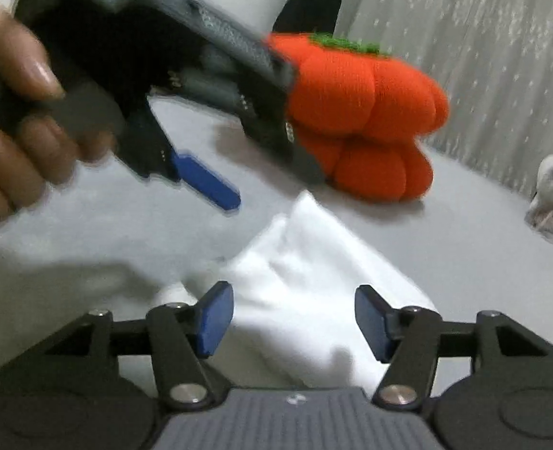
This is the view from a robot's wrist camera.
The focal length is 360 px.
(1) which of the surface at (510, 56) and the surface at (471, 241) does the camera see from farther away
Return JSON.
Solution: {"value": "surface at (510, 56)"}
(2) Q: distance between the surface at (480, 192) and the surface at (200, 148)? Report lengths in m. Return JSON.
Solution: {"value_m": 0.912}
(3) depth from camera for the surface at (321, 426)
Report lengths in m. Return JSON.
Solution: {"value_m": 0.050}
(4) Need the closer of the surface at (285, 193) and the surface at (157, 36) to the camera. Return JSON.
Solution: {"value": "surface at (157, 36)"}
(5) What's the straight distance from the surface at (157, 36) over to the surface at (471, 241)? Report lengths in m. Return JSON.
Solution: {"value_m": 0.650}
(6) Give an estimate of the distance between the surface at (285, 193) and the surface at (510, 56). Report lengths in m. Return JSON.
Solution: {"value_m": 2.378}
(7) How far from the camera would you say the surface at (200, 148) is? Report lengths in m. Return JSON.
Solution: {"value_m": 0.578}
(8) i need the depth for the surface at (480, 192)
Report lengths in m. Return JSON.
Solution: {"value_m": 1.023}
